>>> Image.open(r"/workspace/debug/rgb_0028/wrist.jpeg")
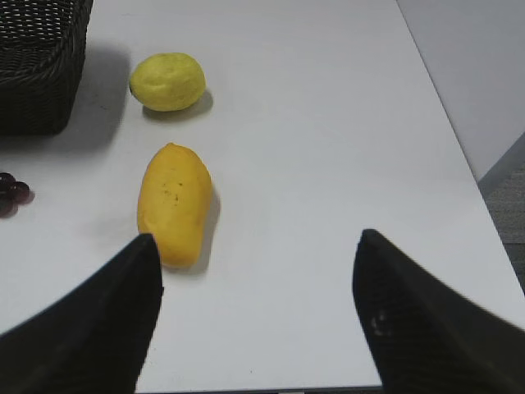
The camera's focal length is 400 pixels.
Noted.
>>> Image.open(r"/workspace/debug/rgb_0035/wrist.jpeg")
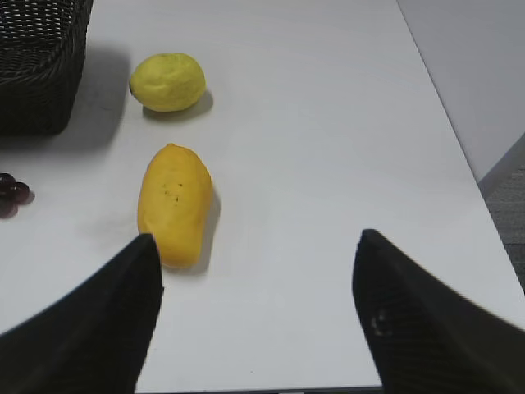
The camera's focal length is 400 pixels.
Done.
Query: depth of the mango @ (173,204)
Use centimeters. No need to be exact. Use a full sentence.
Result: The mango @ (173,204) sits 32 centimetres from the camera.
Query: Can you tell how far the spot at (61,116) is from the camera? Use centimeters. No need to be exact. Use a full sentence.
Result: The spot at (61,116) has a depth from the camera of 40 centimetres.
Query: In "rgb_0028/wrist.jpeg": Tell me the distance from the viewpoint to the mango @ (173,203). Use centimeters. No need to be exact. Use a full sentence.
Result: The distance from the camera to the mango @ (173,203) is 32 centimetres.
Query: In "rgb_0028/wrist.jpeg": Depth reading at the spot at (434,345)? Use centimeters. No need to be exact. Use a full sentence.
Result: The camera is separated from the spot at (434,345) by 7 centimetres.
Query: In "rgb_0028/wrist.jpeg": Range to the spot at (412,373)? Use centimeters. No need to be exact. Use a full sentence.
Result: The camera sees the spot at (412,373) at a depth of 8 centimetres.
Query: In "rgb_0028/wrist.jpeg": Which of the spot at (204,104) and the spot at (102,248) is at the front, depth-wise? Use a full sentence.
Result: Comparing the spot at (204,104) with the spot at (102,248), the nearer to the camera is the spot at (102,248).
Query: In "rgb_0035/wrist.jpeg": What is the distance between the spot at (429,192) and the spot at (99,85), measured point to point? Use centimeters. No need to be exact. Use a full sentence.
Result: The distance separating the spot at (429,192) and the spot at (99,85) is roughly 38 centimetres.
